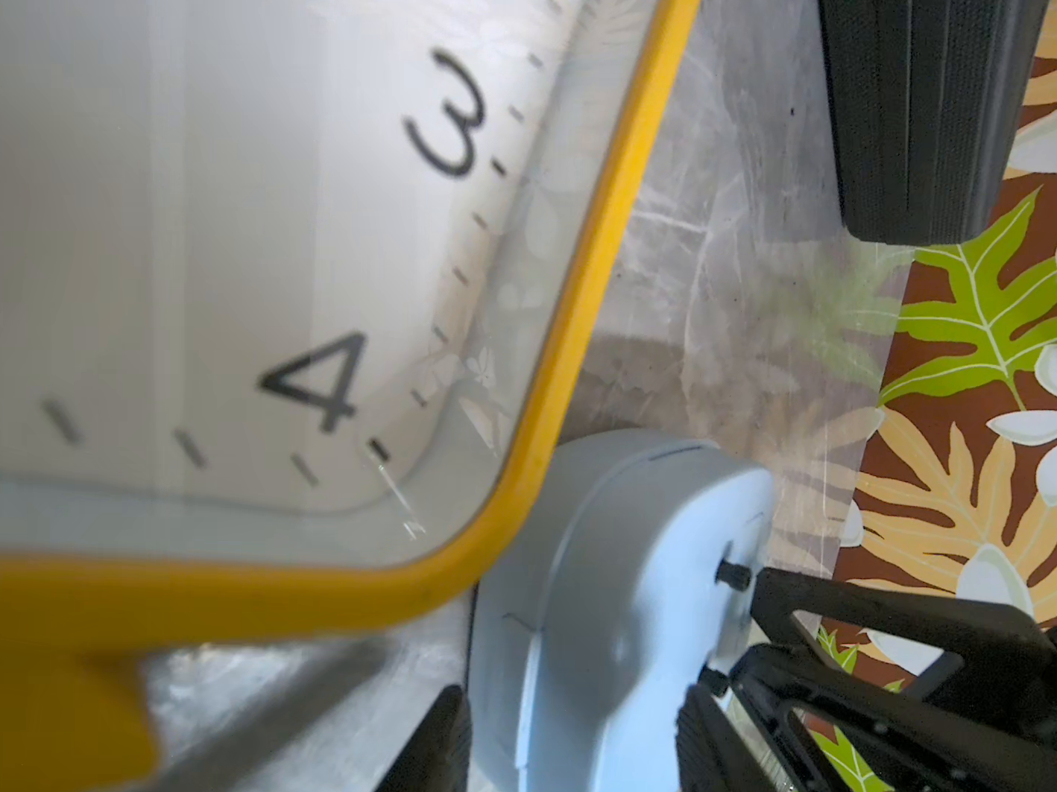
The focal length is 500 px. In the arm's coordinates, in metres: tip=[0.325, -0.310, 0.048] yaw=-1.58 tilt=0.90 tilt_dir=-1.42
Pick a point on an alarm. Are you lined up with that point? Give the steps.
Alarm: at (602, 612)
Where the gripper would land, going straight down: (548, 702)
Offset right in the image ≈ 0.009 m
Offset up in the image ≈ 0.018 m
Image right, in the arm's axes = (cos(yaw), sin(yaw)) = (cos(-1.58), sin(-1.58)) = (-0.009, -1.000)
Image up, in the arm's axes = (-sin(yaw), cos(yaw)) = (1.000, -0.009)
Move = offset right × image right + offset up × image up = 0.009 × (-0.009, -1.000) + 0.018 × (1.000, -0.009) = (0.018, -0.009) m
Goal = tip + move = (0.325, -0.310) + (0.018, -0.009) = (0.343, -0.319) m
Length of the move = √(0.018² + (-0.009)²) = 0.02012 m
Lined up (within 0.02 m)? 0.02012 ≥ 0.02, so no
